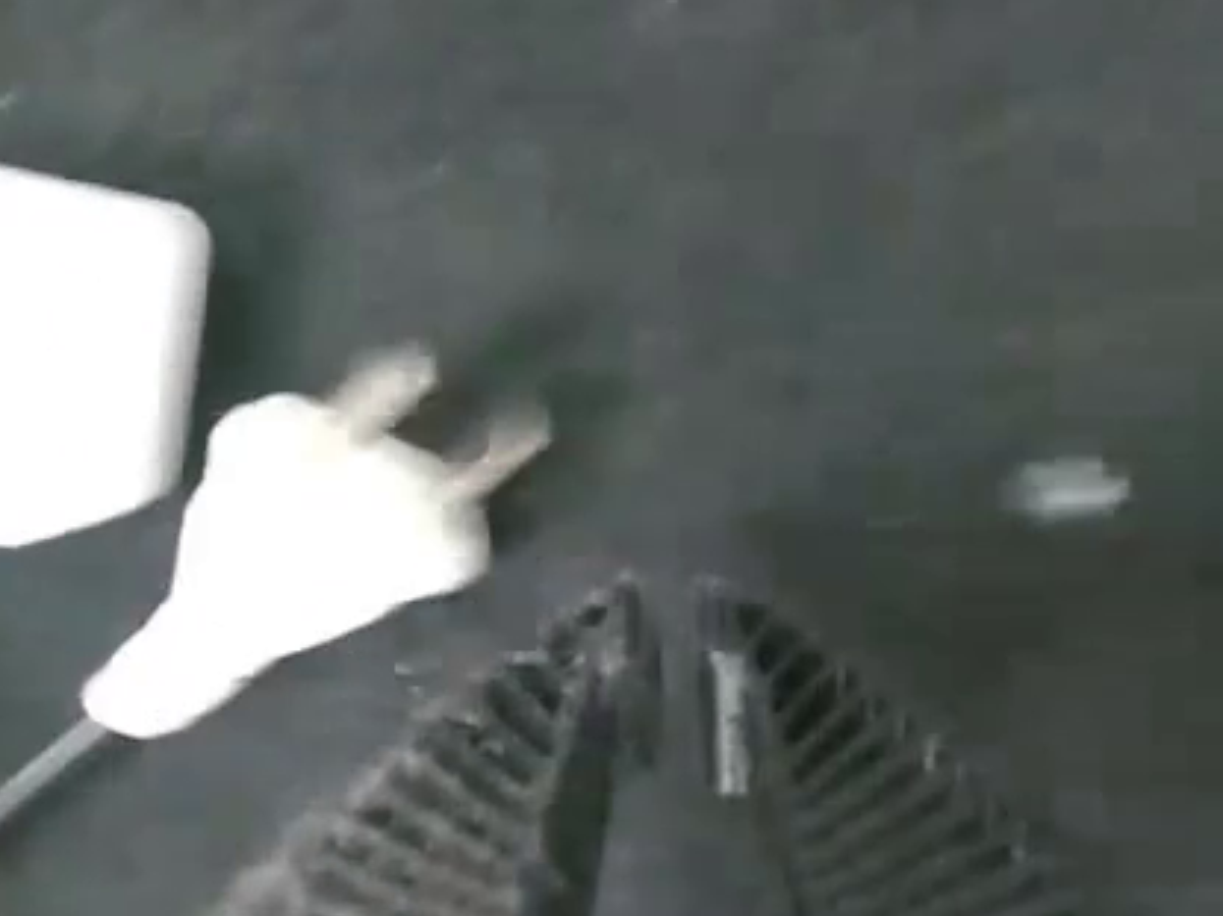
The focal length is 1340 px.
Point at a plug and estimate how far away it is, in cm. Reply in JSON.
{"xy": [316, 525], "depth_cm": 12.8}
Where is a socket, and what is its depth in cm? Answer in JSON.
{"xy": [4, 346], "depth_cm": 11.9}
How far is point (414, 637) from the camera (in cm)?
13.6
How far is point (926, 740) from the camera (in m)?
0.106
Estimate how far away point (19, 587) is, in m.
0.136
